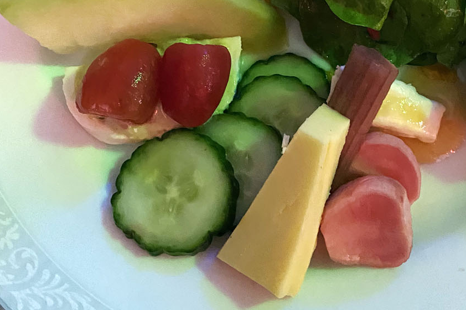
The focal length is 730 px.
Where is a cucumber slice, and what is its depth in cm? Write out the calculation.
Pixel: (175, 193)
Edges: (131, 238), (221, 148)
Span in pixels = sqrt((221 - 131)^2 + (238 - 148)^2) = 127 px
Physical span ≈ 4.0 cm
Depth = focal length * physical span / span in pixels = 730 * 4.0 / 127 = 23.0 cm
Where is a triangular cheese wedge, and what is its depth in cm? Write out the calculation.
Pixel: (289, 208)
Edges: (257, 281), (331, 109)
Span in pixels = sqrt((331 - 257)^2 + (281 - 109)^2) = 187 px
Physical span ≈ 5.7 cm
Depth = focal length * physical span / span in pixels = 730 * 5.7 / 187 = 22.3 cm
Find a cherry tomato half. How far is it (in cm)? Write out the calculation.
Pixel: (122, 83)
Edges: (93, 113), (156, 48)
Span in pixels = sqrt((156 - 93)^2 + (113 - 48)^2) = 91 px
Physical span ≈ 2.8 cm
Depth = focal length * physical span / span in pixels = 730 * 2.8 / 91 = 22.5 cm
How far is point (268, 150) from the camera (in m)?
0.239
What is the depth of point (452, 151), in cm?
25.6
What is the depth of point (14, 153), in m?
0.233
